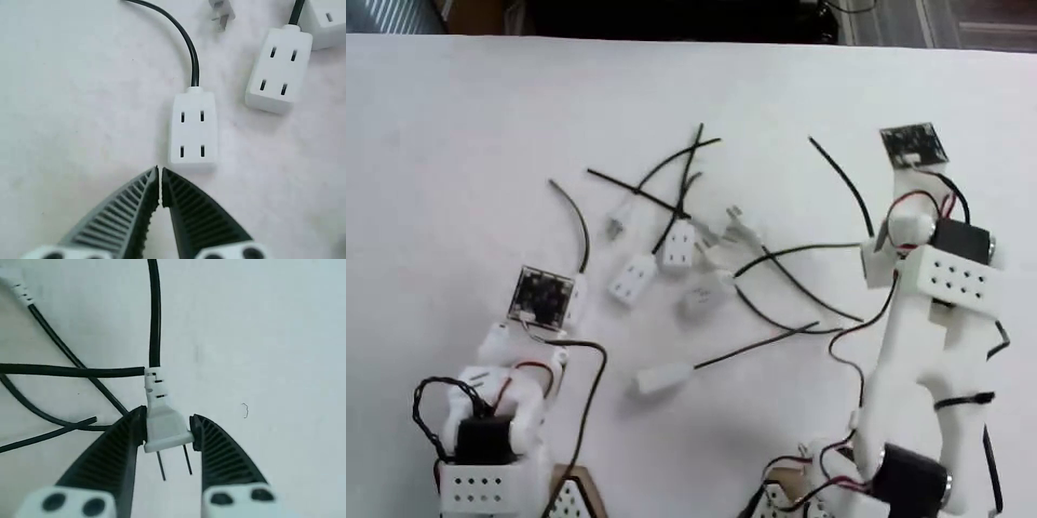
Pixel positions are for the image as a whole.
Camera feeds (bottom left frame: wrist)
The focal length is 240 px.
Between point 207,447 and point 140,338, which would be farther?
point 140,338

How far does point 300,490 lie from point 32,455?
0.244 meters

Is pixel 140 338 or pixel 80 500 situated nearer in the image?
pixel 80 500

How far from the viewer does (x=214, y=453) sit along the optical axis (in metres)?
0.099

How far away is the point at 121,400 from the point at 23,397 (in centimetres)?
7.3

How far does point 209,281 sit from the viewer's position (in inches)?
7.77

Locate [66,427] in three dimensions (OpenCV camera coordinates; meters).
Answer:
(-0.089, 0.031, 0.194)

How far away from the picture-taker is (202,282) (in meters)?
0.197

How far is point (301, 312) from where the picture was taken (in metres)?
0.211

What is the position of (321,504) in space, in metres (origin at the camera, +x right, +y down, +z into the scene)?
(0.143, 0.116, 0.244)

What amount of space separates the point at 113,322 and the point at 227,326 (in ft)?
0.306

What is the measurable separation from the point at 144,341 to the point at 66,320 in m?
0.060

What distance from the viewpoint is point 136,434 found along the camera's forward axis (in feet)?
0.375

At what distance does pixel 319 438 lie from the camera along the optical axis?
23.2 cm

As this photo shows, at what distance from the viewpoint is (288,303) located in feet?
0.684

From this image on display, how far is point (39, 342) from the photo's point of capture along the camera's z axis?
7.32 inches
